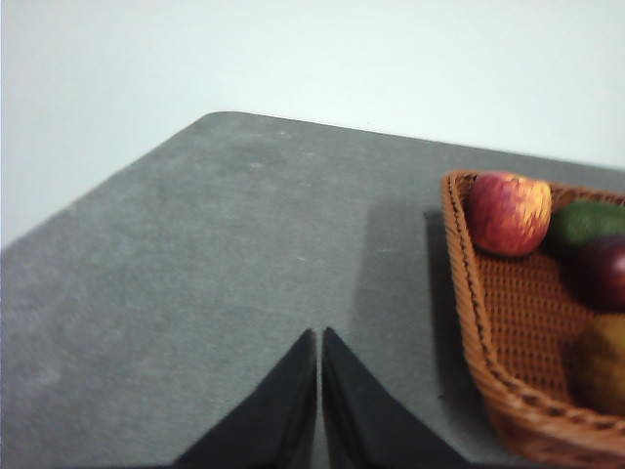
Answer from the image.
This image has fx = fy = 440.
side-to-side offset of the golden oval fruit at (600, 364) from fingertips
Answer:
15.4 cm right
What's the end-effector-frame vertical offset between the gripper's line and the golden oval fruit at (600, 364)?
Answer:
8.3 cm down
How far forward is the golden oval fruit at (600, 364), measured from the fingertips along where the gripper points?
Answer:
Roughly 10.1 cm
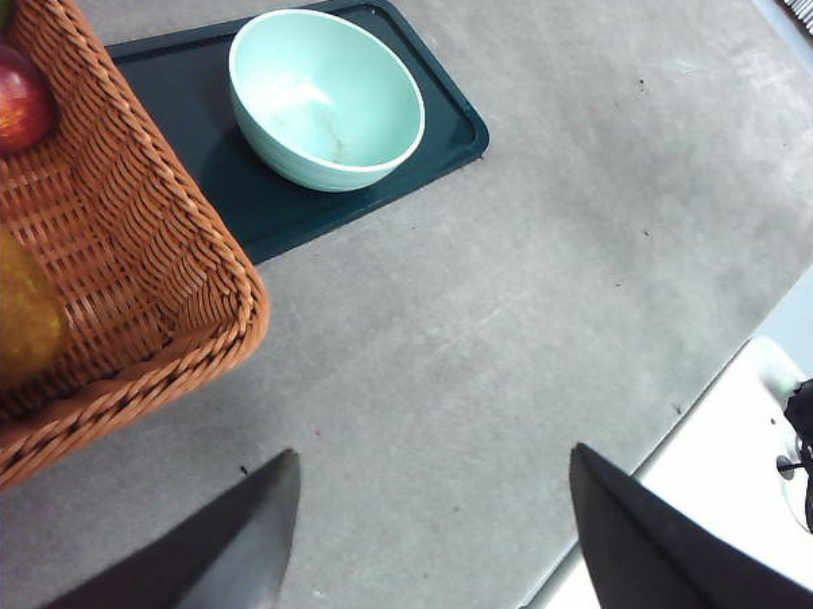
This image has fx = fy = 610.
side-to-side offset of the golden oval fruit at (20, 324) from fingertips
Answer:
14.4 cm left
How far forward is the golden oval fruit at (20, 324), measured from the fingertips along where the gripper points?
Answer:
Roughly 9.2 cm
